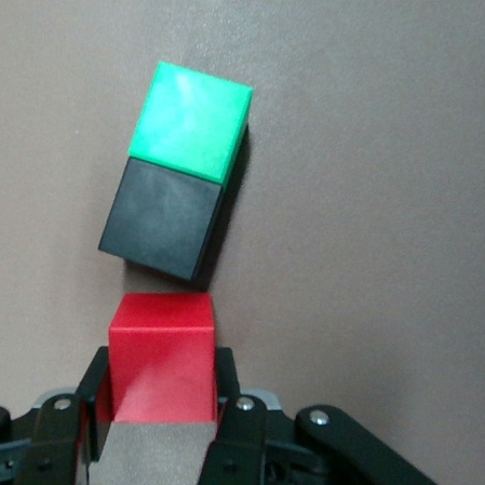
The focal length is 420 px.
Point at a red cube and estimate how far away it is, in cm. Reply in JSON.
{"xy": [162, 350], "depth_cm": 13.5}
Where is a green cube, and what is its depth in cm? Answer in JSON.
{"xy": [190, 119], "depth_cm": 15.3}
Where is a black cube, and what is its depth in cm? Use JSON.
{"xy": [164, 226], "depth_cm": 15.3}
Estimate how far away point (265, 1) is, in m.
0.185
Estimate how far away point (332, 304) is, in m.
0.174
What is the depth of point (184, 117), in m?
0.153
